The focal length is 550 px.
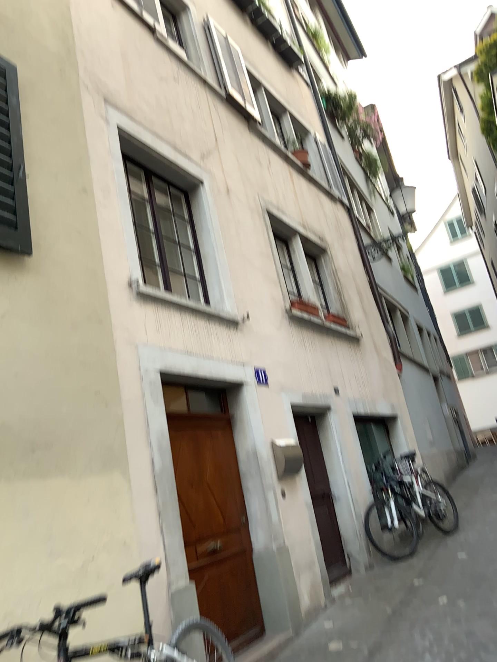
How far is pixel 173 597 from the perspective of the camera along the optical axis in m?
3.22

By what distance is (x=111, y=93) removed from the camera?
4500 mm

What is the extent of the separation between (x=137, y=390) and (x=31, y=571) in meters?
1.27

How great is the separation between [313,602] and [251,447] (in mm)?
1424

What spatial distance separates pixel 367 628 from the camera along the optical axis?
4.11m

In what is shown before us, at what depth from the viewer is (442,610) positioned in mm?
4141

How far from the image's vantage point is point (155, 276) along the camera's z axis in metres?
4.43

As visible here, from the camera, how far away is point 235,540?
4328 mm

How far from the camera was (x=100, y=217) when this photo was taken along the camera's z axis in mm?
3811

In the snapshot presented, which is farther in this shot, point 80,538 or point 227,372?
point 227,372

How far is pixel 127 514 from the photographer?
317 cm

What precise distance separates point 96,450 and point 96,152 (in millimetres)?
2167

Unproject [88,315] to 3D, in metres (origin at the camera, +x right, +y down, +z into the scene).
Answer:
(-1.00, -0.08, 3.42)

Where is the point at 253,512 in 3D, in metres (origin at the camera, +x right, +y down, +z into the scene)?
(0.03, 1.49, 4.50)

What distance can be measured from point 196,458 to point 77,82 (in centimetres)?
289

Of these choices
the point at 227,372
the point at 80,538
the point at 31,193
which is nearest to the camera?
the point at 80,538

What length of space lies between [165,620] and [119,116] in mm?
3721

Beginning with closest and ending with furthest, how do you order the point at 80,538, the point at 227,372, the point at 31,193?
the point at 80,538
the point at 31,193
the point at 227,372

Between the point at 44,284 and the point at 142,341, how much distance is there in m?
0.83

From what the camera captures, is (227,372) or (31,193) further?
(227,372)

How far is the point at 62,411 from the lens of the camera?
2.98 meters

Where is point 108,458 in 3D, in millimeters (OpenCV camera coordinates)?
(-809, 740, 3186)
